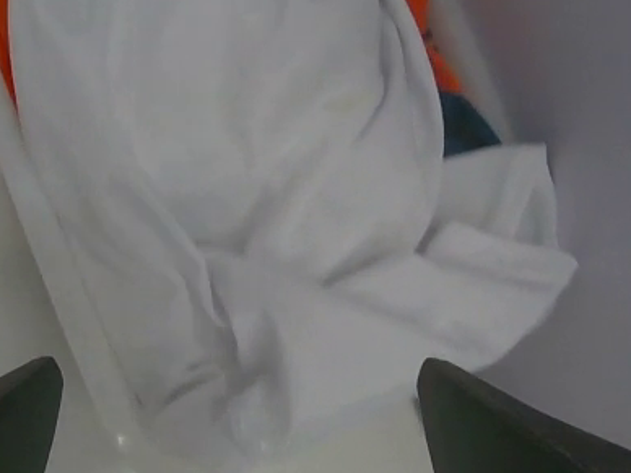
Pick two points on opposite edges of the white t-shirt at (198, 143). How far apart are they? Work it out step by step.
Actual size ≈ 21.0 cm
Edge pixels: (17, 216), (425, 53)
Apparent size = √((425 - 17)² + (216 - 53)²) = 439 px
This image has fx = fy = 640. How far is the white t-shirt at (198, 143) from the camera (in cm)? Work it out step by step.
Depth = focal length · actual size / apparent size = 640 · 21.0 / 439 = 30.6 cm
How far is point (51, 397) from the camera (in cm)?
14.5
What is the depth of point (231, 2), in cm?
27.3
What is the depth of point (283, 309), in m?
0.28
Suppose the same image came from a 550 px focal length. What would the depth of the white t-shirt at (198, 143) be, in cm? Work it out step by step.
Depth = focal length · actual size / apparent size = 550 · 21.0 / 439 = 26.3 cm
